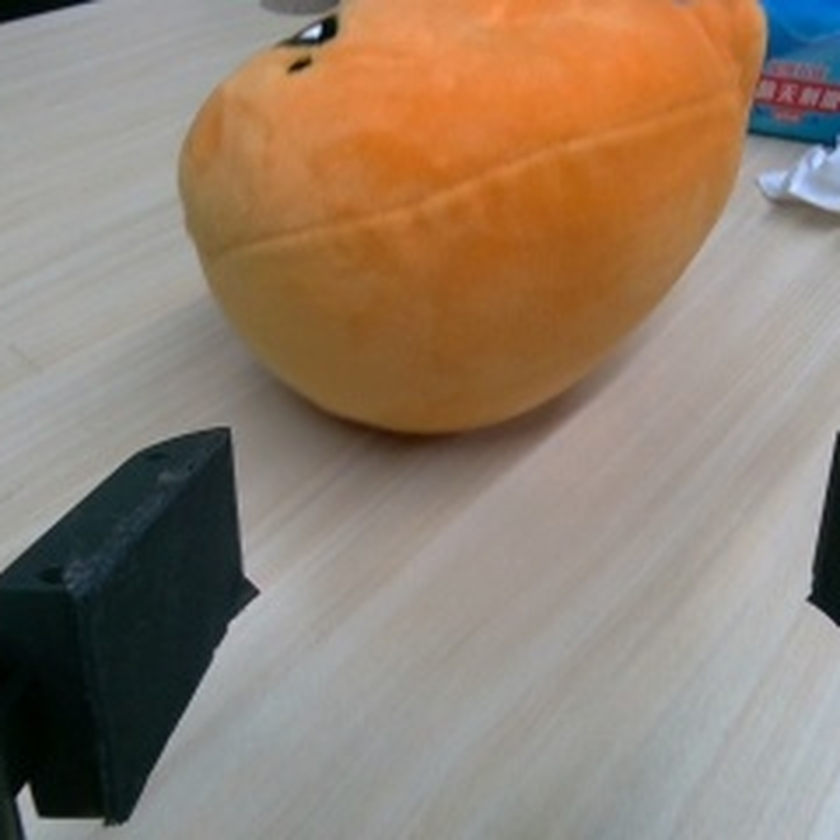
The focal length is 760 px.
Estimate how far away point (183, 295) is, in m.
0.26
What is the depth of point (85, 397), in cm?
22.7
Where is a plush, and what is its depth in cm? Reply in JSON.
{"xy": [463, 201], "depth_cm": 15.3}
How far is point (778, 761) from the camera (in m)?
0.16
